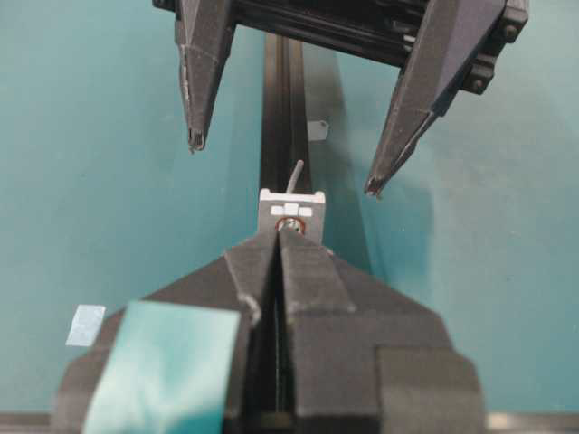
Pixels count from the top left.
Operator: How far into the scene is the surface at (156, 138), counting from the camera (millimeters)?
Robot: 280
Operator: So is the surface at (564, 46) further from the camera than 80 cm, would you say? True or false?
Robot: False.
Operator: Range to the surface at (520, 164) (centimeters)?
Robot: 29.4
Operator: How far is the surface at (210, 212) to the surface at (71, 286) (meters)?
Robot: 0.064
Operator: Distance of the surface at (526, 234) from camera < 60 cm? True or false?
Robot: True.
